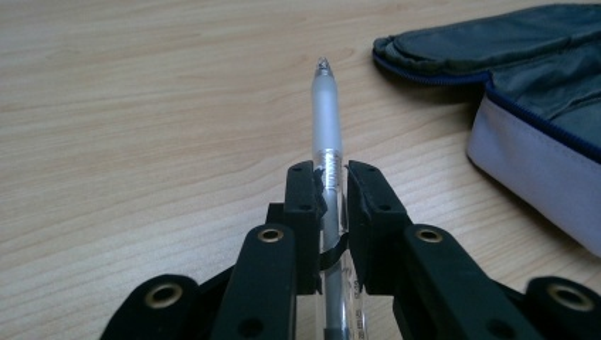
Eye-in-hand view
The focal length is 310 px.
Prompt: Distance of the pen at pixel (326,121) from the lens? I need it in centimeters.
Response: 12.5 centimeters

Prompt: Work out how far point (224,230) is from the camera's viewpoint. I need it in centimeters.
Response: 14.9 centimeters

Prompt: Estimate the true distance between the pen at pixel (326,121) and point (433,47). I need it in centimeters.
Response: 15.4 centimeters

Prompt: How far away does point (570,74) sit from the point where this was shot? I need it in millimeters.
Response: 210 millimeters

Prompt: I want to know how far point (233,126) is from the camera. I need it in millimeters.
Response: 193 millimeters

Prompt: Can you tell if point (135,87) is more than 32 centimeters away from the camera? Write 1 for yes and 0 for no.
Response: 0

